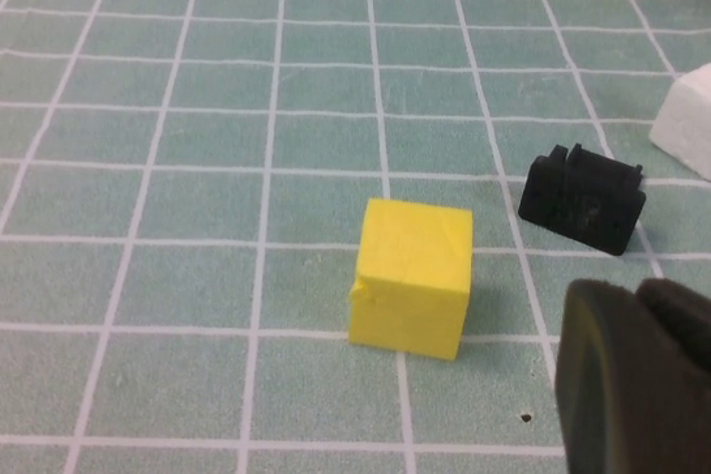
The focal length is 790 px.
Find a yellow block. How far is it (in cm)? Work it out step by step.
Location: (412, 278)
Opposite edges: (400, 351), (426, 204)
Size in pixels = √((426 - 400)² + (351 - 204)²) = 149 px
Real size ≈ 4.8 cm
Distance = focal length × real size / size in pixels = 790 × 4.8 / 149 = 25.4 cm
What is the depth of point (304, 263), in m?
0.287
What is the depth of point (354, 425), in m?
0.238
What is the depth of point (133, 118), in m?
0.348
